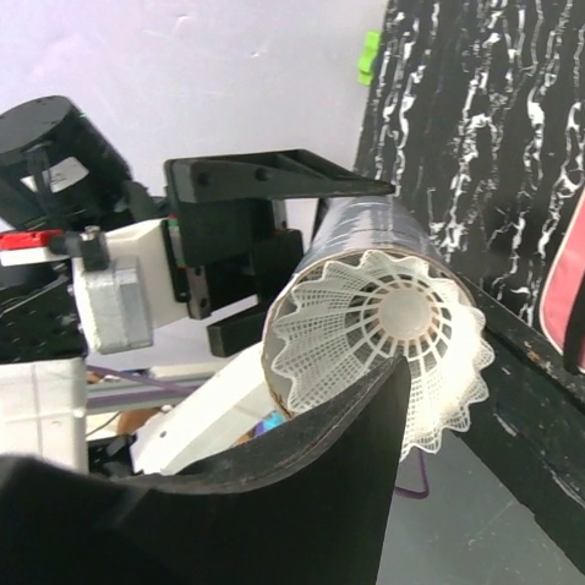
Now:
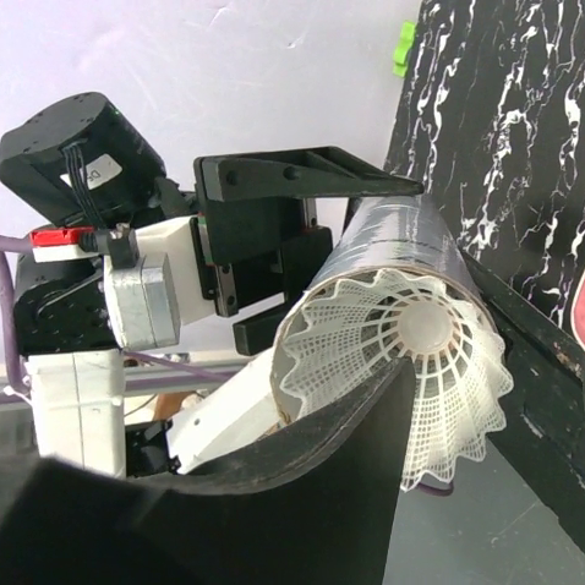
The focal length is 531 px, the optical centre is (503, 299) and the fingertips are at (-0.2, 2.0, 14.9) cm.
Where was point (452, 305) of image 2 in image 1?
[432, 289]
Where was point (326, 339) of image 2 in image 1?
[312, 323]
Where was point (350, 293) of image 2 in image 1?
[336, 277]
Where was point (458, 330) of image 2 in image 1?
[438, 314]
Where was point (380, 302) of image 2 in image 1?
[362, 289]
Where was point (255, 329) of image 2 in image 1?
[230, 330]
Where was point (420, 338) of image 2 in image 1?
[400, 324]
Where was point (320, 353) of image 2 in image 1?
[307, 336]
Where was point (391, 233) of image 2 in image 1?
[369, 224]
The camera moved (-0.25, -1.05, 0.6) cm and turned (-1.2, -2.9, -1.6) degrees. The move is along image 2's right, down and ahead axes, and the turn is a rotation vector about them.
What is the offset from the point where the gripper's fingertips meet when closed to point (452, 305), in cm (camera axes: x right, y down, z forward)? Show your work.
In image 1: (432, 289)
Lens distortion: small
With the camera's turn undone = (432, 289) rotated by (1.2, 2.9, 1.6) degrees = (460, 276)
Shift in y = 276 - 305 = -29 px
Pixels from centre = 276 - 299 = -23 px
Depth = (focal length * move down - pixels from centre * move ahead) / shift = (531 * (-1.05) - (-23) * 0.6) / (-29) = (-557.55 - (-13.8)) / (-29) = -543.75 / (-29) = 18.8 cm
Right of the camera = (x - centre x) * depth / focal length = (452 - 503) * 18.8 / 531 = -1.8 cm
Down from the camera = (y - centre y) * depth / focal length = (305 - 299) * 18.8 / 531 = 0.2 cm
Offset = (right, down, depth) - fingertips = (-1.8, 0.2, 18.8) - (-0.2, 2.0, 14.9) = (-1.6, -1.8, 3.9) cm
If I closed now, would that point be between the fingertips? no
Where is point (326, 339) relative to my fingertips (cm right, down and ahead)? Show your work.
In image 1: (312, 323)
Lens distortion: small
With the camera's turn undone = (312, 323) rotated by (1.2, 2.9, 1.6) degrees = (342, 307)
Shift in y = 307 - 339 = -32 px
Pixels from centre = 307 - 299 = 8 px
Depth = (focal length * move down - pixels from centre * move ahead) / shift = (531 * (-1.05) - 8 * 0.6) / (-32) = (-557.55 - 4.8) / (-32) = -562.35 / (-32) = 17.6 cm
Right of the camera = (x - centre x) * depth / focal length = (326 - 503) * 17.6 / 531 = -5.9 cm
Down from the camera = (y - centre y) * depth / focal length = (339 - 299) * 17.6 / 531 = 1.3 cm
Offset = (right, down, depth) - fingertips = (-5.9, 1.3, 17.6) - (-0.2, 2.0, 14.9) = (-5.7, -0.7, 2.7) cm
If I closed now, would that point be between the fingertips? no
